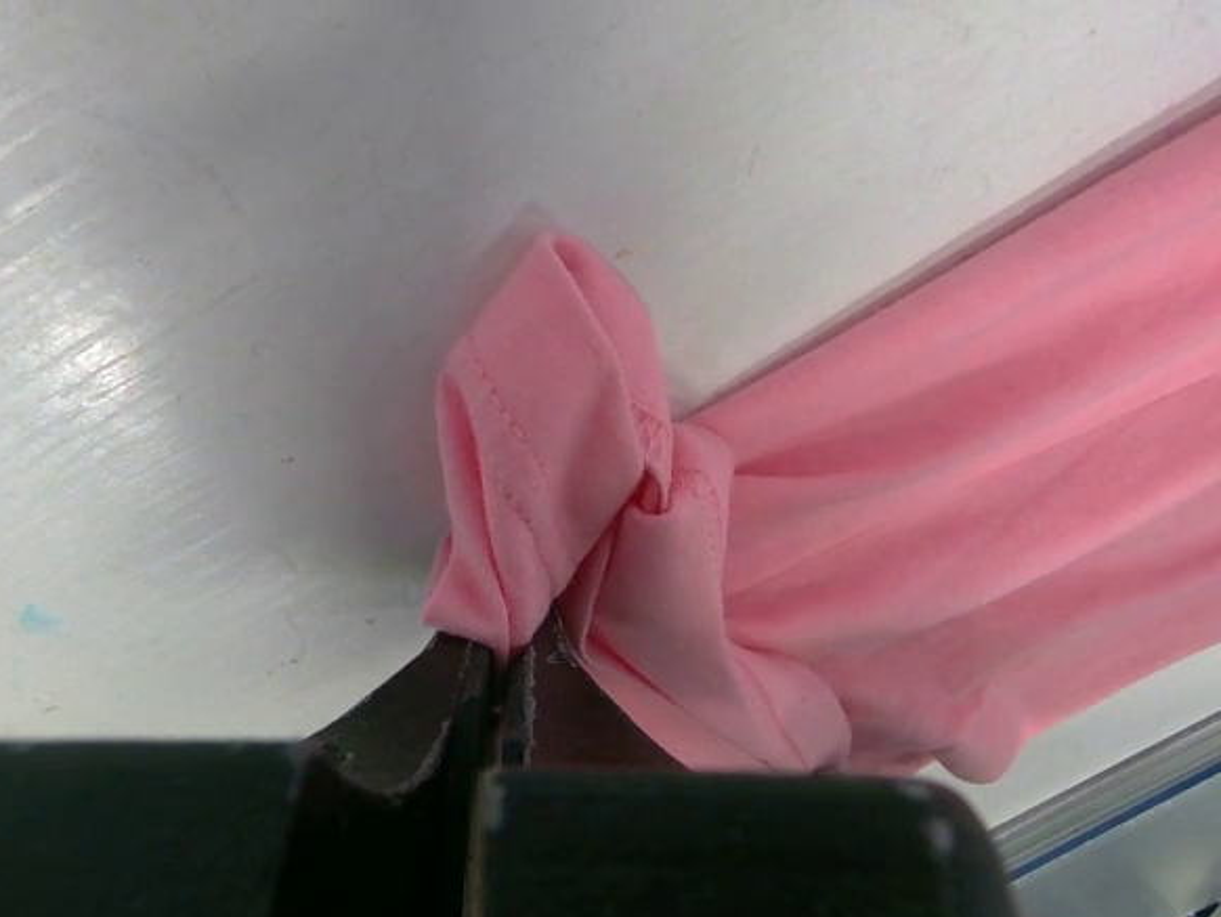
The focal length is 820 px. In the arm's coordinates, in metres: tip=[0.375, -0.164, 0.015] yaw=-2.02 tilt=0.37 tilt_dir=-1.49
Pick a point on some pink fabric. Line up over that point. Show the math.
Pink fabric: at (934, 536)
Spot straight below the gripper: (505, 584)
Error right in the picture ≈ 0.093 m
Error up in the picture ≈ -0.006 m (measured in the arm's xy plane; from this camera angle, the point appears above the landing spot)
Picture right, in the arm's axes = (cos(yaw), sin(yaw)) = (cos(-2.02), sin(-2.02)) = (-0.434, -0.901)
Picture up, in the arm's axes = (-sin(yaw), cos(yaw)) = (0.901, -0.434)
Move = error right * picture right + error up * picture up = 0.093 * (-0.434, -0.901) + (-0.006) * (0.901, -0.434) = (-0.046, -0.081) m
New position = tip + move = (0.375, -0.164) + (-0.046, -0.081) = (0.329, -0.245) m
Distance to move = sqrt((-0.046)^2 + (-0.081)^2) = 0.093 m
Lined up to begin with (within 0.02 m)? 0.093 >= 0.02, so no
